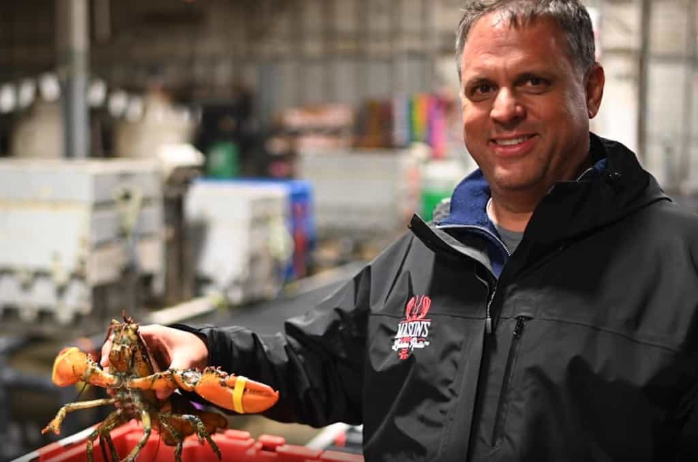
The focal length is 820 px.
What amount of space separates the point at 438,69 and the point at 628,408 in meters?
17.7

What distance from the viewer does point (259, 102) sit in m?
20.0

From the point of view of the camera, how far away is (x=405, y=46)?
63.8 feet

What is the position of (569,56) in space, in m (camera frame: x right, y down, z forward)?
(0.49, -0.39, 1.83)

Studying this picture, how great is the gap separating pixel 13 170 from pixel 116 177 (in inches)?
29.4

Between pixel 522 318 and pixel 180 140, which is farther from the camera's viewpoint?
pixel 180 140

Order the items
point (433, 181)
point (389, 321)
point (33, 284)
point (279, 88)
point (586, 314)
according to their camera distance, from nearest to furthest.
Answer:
1. point (586, 314)
2. point (389, 321)
3. point (33, 284)
4. point (433, 181)
5. point (279, 88)

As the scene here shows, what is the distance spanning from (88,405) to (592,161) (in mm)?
1346

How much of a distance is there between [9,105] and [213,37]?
12952 mm

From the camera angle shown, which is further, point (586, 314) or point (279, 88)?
point (279, 88)

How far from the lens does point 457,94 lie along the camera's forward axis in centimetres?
1689

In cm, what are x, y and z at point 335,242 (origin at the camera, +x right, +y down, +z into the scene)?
(-19, 17, 1144)

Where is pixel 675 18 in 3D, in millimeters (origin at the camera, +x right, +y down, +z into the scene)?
(7422, -4822, 18688)

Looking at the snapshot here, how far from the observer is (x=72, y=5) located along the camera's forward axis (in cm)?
716

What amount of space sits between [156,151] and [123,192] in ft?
16.1

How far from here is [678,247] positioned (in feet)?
5.65

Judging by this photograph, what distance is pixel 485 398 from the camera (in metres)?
1.75

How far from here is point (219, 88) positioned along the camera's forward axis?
18.3m

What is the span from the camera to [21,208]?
18.7 feet

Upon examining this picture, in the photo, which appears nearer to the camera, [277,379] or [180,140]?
[277,379]

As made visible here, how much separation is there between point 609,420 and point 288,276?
20.1 feet

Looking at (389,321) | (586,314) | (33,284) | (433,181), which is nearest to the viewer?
(586,314)

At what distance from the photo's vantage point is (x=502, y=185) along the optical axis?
189 centimetres
